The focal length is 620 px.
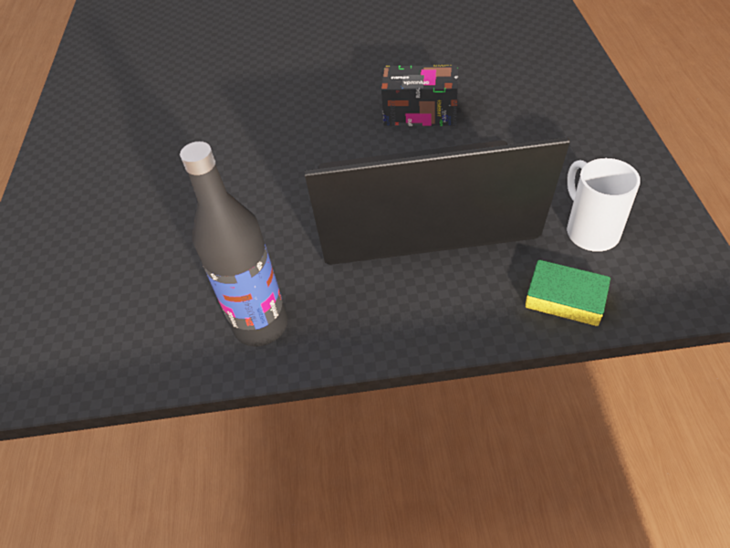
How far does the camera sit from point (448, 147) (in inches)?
40.31

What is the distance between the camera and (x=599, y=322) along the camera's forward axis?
0.796m

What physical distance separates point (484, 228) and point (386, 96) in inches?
12.70

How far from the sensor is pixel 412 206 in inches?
31.64

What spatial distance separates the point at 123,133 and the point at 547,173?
773mm

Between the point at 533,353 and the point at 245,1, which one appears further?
the point at 245,1

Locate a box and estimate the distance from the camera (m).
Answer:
(420,95), 1.034 m

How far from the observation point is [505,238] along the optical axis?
2.922 ft

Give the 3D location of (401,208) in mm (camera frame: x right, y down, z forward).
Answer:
(47, -84, 804)

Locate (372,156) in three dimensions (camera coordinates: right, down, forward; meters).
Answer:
(0.013, -0.193, 1.025)

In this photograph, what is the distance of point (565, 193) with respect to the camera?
3.131ft

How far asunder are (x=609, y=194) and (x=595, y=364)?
2.759 feet

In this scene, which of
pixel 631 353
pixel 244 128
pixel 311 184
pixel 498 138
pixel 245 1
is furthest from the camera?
pixel 245 1

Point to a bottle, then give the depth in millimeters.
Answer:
(234, 254), 682 millimeters

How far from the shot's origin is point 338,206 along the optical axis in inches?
30.99

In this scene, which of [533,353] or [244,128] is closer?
[533,353]

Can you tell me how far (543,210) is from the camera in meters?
0.841

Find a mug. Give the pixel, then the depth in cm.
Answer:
[596, 209], 82.2 cm

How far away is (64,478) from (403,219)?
1206 millimetres

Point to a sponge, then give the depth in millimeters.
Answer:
(568, 292), 801 millimeters

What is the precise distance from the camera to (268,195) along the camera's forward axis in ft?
3.294
